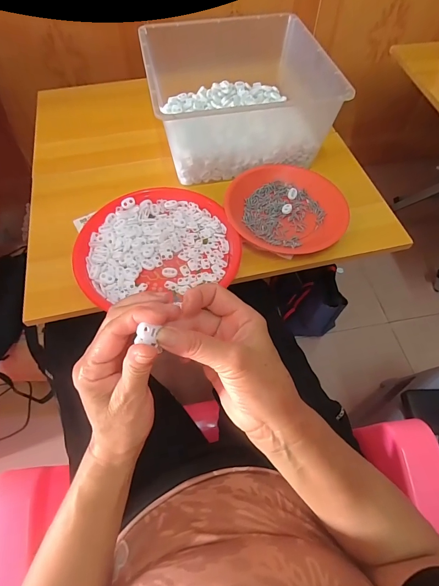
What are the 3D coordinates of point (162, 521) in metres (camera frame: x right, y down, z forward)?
(-0.057, 0.227, 0.327)

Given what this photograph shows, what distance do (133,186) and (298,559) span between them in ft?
2.138

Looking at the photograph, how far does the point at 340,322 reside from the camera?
3.362 feet

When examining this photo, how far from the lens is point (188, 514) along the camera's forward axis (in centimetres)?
32.5

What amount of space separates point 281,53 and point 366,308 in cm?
71.4

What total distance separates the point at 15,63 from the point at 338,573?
1.556m

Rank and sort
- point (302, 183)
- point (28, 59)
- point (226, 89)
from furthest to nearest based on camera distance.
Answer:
point (28, 59) > point (226, 89) > point (302, 183)

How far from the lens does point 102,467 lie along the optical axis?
0.266 metres

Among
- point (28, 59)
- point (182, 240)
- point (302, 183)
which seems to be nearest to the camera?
point (182, 240)

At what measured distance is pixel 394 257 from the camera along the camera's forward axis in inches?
41.82

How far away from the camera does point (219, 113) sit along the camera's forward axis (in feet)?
2.062

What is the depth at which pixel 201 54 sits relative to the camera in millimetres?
635

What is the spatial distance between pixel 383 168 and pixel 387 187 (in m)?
0.087

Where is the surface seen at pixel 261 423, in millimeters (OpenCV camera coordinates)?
(32, 98, 248)

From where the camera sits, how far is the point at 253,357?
238mm

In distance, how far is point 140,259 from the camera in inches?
19.25

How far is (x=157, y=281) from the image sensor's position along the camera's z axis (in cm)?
47.9

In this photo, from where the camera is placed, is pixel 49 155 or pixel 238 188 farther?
pixel 49 155

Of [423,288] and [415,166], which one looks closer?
[423,288]

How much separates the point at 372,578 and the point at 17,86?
1.591m

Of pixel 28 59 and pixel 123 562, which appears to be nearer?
pixel 123 562

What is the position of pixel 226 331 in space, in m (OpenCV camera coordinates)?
(0.006, 0.032, 0.274)

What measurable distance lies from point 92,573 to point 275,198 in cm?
52.8
